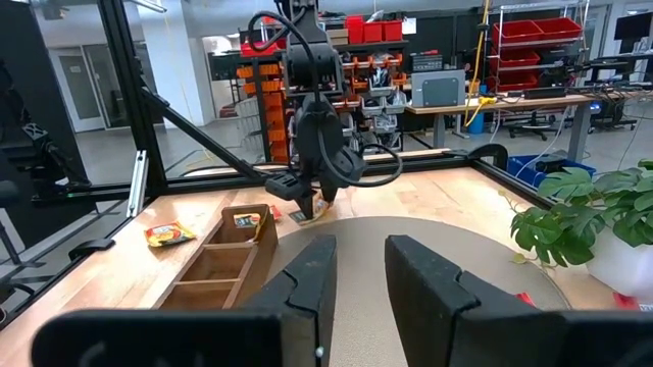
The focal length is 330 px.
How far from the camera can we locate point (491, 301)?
6.1 cm

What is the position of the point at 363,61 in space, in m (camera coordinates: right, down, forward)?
(0.225, -0.801, 2.121)

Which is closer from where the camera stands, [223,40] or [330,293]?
[330,293]

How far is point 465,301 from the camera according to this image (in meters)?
0.061

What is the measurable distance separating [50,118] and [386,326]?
10.747 ft

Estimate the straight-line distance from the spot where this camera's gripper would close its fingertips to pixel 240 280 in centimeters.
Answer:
26.1

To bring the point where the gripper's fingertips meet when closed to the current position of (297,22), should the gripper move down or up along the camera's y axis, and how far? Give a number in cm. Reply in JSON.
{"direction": "up", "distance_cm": 25.4}

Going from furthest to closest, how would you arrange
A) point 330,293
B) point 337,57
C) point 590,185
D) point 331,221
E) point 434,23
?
1. point 434,23
2. point 331,221
3. point 337,57
4. point 590,185
5. point 330,293

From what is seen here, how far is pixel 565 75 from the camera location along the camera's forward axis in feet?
11.060

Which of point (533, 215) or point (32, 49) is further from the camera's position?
point (32, 49)

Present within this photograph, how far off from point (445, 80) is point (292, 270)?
2335 millimetres

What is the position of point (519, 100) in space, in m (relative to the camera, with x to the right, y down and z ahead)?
(1.336, -0.598, 2.287)

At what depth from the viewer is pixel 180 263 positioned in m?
0.467

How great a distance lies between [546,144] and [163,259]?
380.7 cm

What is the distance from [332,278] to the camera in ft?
0.266

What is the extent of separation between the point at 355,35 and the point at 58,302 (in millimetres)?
2071

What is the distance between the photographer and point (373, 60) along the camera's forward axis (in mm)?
2108

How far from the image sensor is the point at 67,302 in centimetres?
40.1

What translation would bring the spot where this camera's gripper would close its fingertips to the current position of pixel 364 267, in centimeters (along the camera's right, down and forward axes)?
(3.5, 8.6, 31.2)

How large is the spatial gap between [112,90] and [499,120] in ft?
15.368

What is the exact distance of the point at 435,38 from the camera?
141.37 inches

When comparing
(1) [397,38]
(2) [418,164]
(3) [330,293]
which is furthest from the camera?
(1) [397,38]

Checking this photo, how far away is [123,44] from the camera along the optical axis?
2.063ft

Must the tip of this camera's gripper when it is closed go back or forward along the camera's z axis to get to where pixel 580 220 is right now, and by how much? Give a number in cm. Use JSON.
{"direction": "forward", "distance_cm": 21.5}

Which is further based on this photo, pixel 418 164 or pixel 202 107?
pixel 202 107

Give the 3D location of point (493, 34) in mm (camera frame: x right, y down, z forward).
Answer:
(1771, -1635, 3518)

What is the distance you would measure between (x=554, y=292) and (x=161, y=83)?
488.6cm
